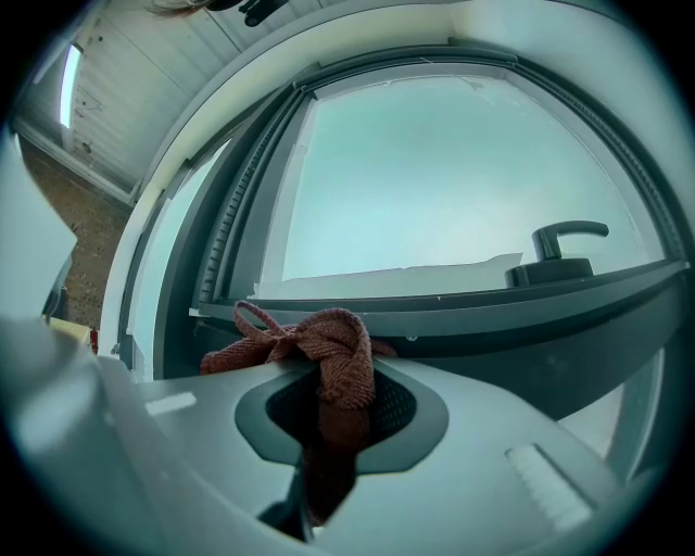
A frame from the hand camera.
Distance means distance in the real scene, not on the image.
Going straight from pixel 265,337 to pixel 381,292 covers 0.128m.
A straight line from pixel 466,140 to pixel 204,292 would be 0.471m long.
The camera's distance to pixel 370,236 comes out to 0.208m.
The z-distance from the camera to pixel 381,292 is 0.180m.
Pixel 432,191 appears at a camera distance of 0.196m.
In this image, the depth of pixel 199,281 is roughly 0.178m.
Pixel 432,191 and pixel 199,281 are 0.341m apart.
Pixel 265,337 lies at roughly 0.090m from the camera.
